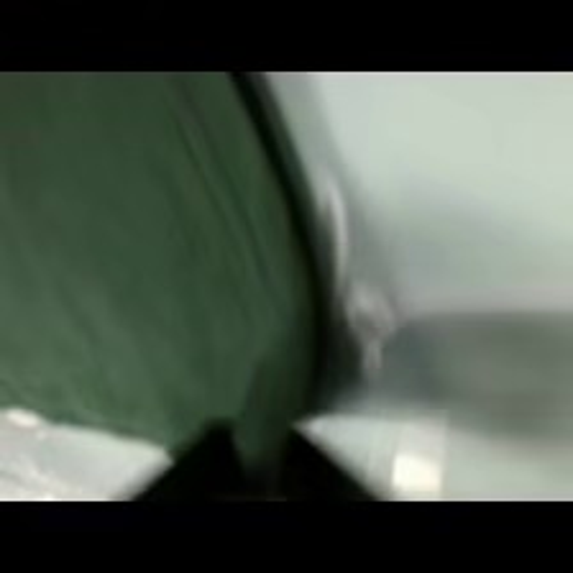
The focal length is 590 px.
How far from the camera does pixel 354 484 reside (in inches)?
5.38
